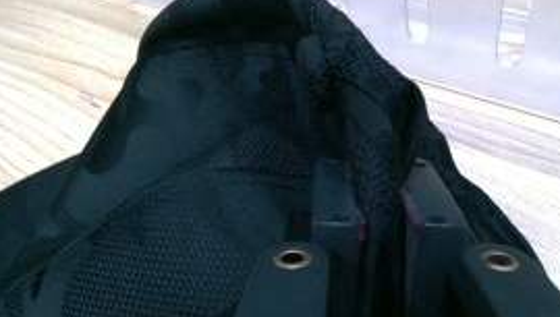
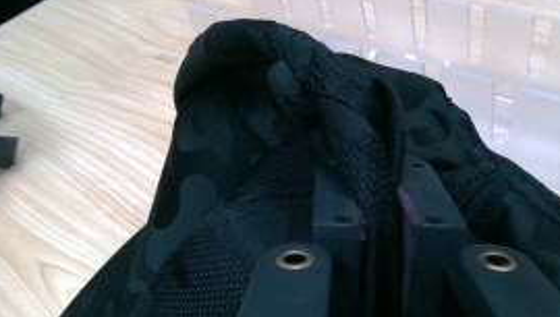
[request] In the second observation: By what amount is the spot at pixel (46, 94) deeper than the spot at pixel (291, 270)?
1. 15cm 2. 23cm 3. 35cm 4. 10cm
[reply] 3
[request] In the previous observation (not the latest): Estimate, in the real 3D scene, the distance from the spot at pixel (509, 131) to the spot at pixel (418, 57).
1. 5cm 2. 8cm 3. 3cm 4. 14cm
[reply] 1
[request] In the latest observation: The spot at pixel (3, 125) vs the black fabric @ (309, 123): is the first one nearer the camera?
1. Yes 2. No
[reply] 2
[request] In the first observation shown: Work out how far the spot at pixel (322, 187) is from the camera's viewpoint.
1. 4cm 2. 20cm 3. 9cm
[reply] 3
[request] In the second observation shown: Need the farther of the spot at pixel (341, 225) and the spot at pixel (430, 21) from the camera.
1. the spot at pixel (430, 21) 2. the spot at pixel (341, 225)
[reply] 1
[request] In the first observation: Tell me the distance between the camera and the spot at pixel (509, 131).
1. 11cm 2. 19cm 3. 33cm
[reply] 2
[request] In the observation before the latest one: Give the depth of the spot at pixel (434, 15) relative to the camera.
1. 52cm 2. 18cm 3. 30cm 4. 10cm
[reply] 2
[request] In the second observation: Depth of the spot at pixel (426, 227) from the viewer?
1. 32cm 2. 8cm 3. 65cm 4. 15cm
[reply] 2
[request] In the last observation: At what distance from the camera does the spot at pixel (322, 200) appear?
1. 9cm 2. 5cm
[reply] 1
